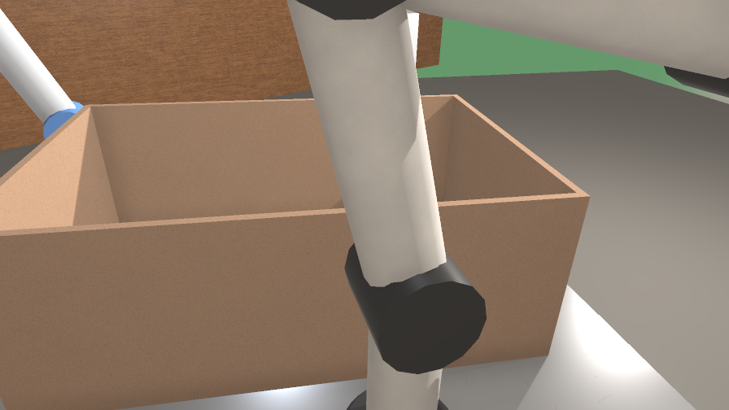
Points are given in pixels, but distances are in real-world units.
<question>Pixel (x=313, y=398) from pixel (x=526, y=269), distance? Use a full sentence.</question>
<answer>distance from pixel (x=313, y=398) to pixel (x=526, y=269) is roughly 27.2 cm</answer>
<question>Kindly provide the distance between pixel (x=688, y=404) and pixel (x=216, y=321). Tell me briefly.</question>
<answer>Straight-line distance, pixel (x=688, y=404) to pixel (x=216, y=321): 52.0 cm.</answer>
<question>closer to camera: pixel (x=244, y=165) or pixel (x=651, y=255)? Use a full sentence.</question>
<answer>Looking at pixel (x=244, y=165) and pixel (x=651, y=255), the camera sits closer to pixel (x=244, y=165).</answer>
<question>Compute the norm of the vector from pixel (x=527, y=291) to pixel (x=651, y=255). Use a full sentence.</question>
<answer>The distance separating pixel (x=527, y=291) and pixel (x=651, y=255) is roughly 214.7 cm.</answer>
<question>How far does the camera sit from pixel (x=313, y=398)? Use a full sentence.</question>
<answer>The camera is separated from pixel (x=313, y=398) by 53.4 cm.</answer>
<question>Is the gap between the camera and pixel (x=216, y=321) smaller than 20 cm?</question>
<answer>no</answer>
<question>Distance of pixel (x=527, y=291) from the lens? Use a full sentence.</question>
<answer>From where the picture was taken, pixel (x=527, y=291) is about 54.2 cm away.</answer>
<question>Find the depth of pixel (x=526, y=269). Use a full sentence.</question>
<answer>Pixel (x=526, y=269) sits 52.7 cm from the camera.</answer>
